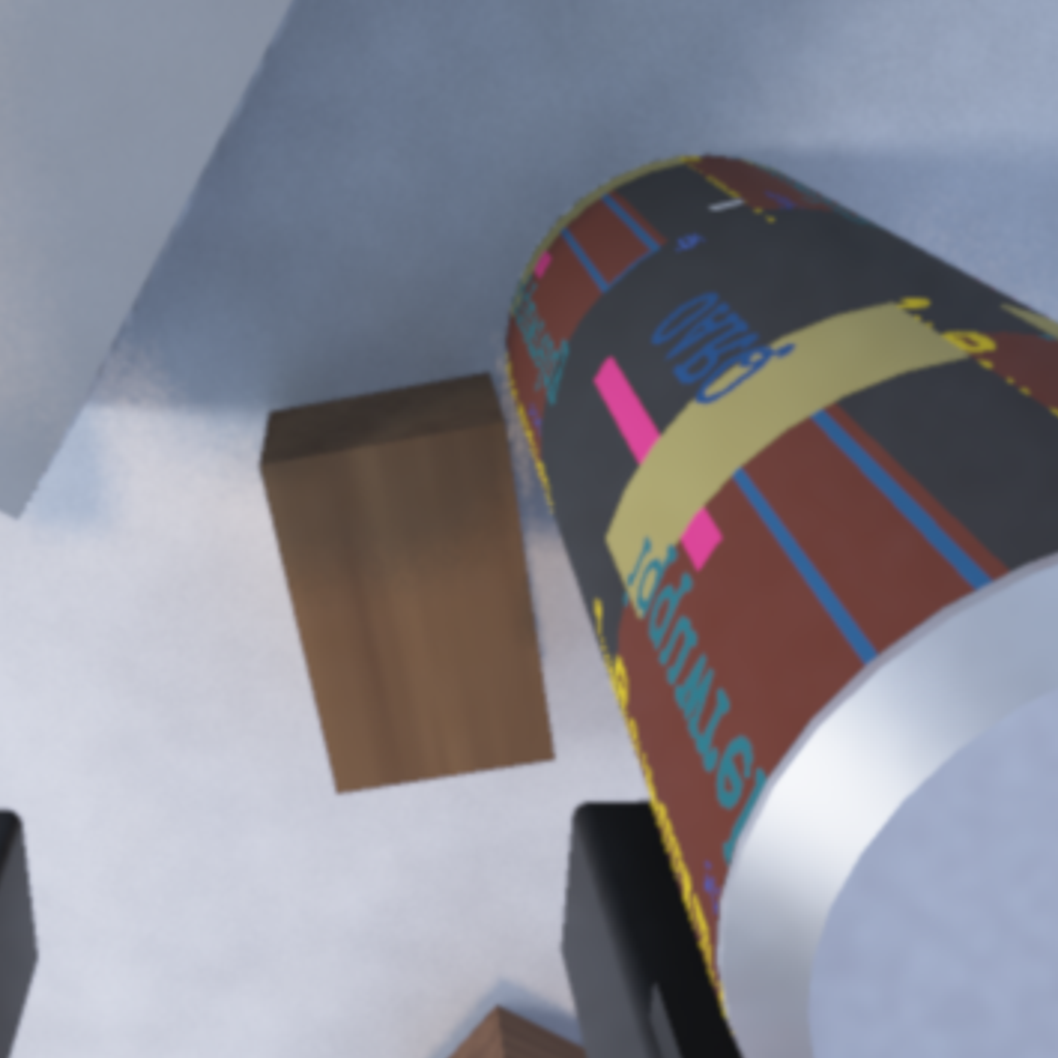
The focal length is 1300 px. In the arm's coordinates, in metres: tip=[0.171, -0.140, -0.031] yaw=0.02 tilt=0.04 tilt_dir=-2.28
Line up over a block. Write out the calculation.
Block: pixel (407, 581)
Spot straight below the gripper: (313, 657)
Error right in the picture ~ 0.014 m
Error up in the picture ~ 0.013 m
Picture right, in the arm's axes = (cos(yaw), sin(yaw)) = (cos(0.02), sin(0.02)) = (1.000, 0.020)
Picture up, in the arm's axes = (-sin(yaw), cos(yaw)) = (-0.020, 1.000)
Move = error right * picture right + error up * picture up = 0.014 * (1.000, 0.020) + 0.013 * (-0.020, 1.000) = (0.014, 0.013) m
New position = tip + move = (0.171, -0.140) + (0.014, 0.013) = (0.185, -0.127) m
Distance to move = sqrt(0.014**2 + 0.013**2) = 0.019 m
Lined up before the move (within 0.02 m)? 0.019 < 0.02, so yes
